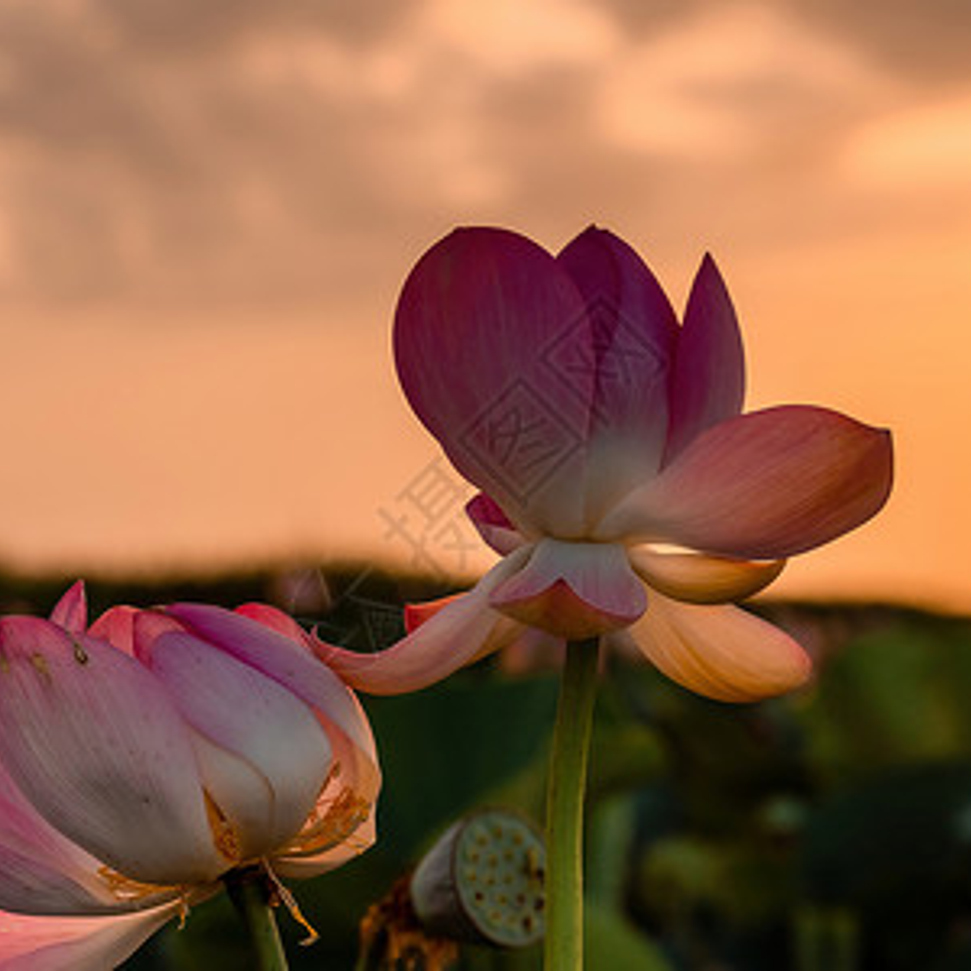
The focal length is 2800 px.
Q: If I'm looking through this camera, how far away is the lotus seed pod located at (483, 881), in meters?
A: Its depth is about 1.004 m.
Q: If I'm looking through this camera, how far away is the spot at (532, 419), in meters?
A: Its depth is about 0.880 m.
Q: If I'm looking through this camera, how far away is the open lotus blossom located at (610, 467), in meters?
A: Its depth is about 0.908 m.
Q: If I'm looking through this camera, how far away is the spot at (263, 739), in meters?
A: Its depth is about 0.880 m.
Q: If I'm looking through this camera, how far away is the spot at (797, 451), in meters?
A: Its depth is about 0.889 m.
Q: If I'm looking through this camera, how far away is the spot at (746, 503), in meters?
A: Its depth is about 0.892 m.
